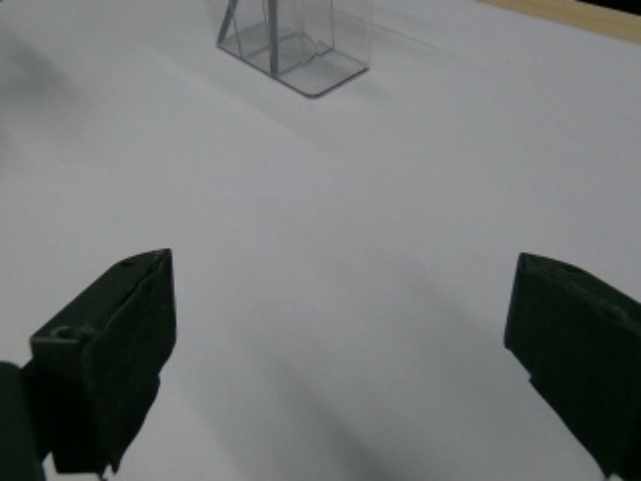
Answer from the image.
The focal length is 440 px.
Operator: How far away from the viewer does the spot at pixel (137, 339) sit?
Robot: Approx. 7.5 cm.
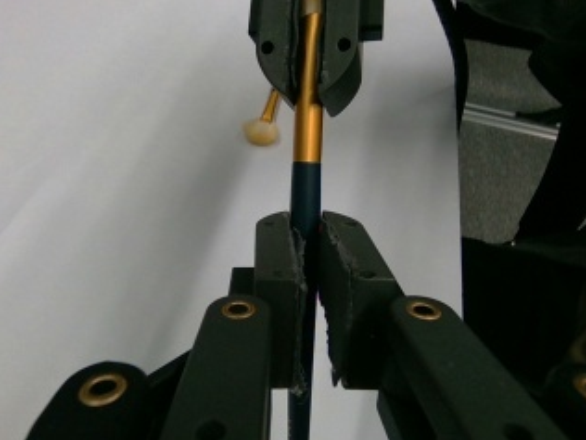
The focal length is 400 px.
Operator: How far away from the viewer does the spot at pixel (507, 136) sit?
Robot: Approx. 129.2 cm.
